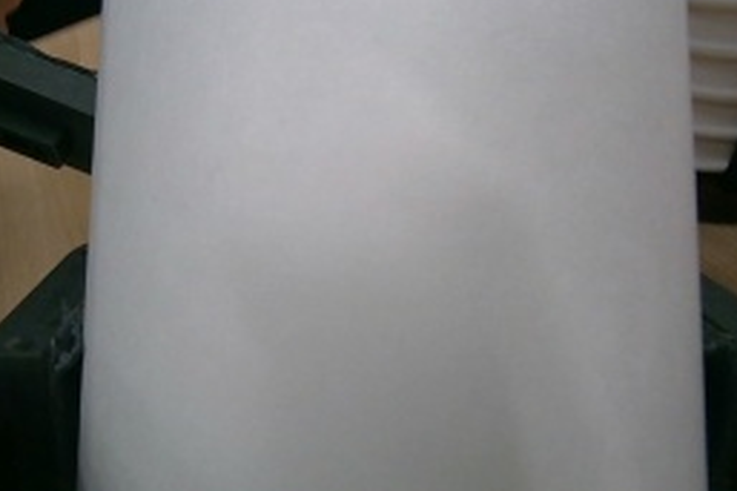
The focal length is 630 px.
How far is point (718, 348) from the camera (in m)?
0.069
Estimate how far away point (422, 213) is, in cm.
5.5
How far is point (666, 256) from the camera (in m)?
0.061
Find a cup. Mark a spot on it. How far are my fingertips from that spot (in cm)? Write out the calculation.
Where the fingertips would meet: at (358, 271), depth ≈ 11.2 cm
Cup: at (391, 222), depth ≈ 5.5 cm
Forward = object depth - fingertip depth = 5.5 - 11.2 = -5.7 cm
Right of the fingertips ≈ -0.2 cm
Down from the fingertips ≈ -0.8 cm
Straight-line distance = sqrt(forward^2 + right^2 + down^2) = sqrt((-5.7)^2 + (-0.2)^2 + (-0.8)^2) = 5.8 cm
